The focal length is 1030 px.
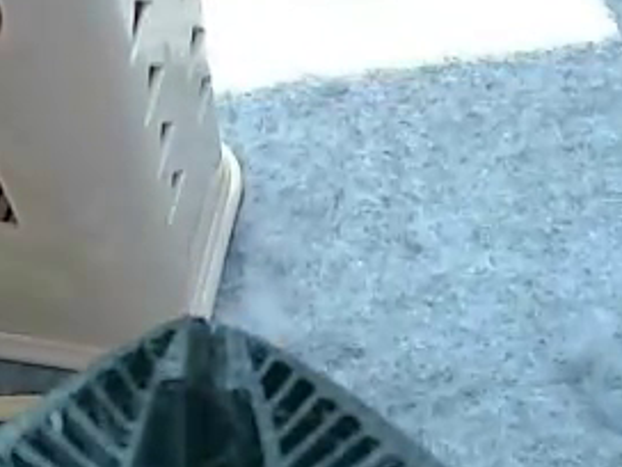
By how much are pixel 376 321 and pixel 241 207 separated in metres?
0.048

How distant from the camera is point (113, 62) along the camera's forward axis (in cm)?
16.7

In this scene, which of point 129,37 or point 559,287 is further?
point 559,287

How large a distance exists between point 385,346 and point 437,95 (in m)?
0.082

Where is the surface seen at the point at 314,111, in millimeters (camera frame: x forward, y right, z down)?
(288, 1, -34)

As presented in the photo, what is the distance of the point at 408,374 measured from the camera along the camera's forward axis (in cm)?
24.2

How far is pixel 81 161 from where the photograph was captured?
0.180 m

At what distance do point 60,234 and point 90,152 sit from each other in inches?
1.03

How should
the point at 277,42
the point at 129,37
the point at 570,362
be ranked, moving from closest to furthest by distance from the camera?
1. the point at 129,37
2. the point at 570,362
3. the point at 277,42

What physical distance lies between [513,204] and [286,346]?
7.1cm

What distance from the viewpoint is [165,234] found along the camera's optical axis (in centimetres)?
21.4

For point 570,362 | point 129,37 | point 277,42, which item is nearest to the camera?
point 129,37

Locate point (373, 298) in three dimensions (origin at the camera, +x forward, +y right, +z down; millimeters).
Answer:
(253, 15, 16)

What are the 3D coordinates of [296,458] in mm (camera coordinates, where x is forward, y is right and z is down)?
(103, -2, 22)

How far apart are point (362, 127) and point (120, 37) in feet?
0.418

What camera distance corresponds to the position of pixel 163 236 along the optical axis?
0.215m

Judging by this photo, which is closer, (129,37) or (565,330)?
(129,37)

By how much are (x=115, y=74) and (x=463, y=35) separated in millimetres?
158

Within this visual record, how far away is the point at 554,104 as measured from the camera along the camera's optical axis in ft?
0.940

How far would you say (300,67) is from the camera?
0.978 ft

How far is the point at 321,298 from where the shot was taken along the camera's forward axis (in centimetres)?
25.4

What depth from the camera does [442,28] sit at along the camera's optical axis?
1.000 ft
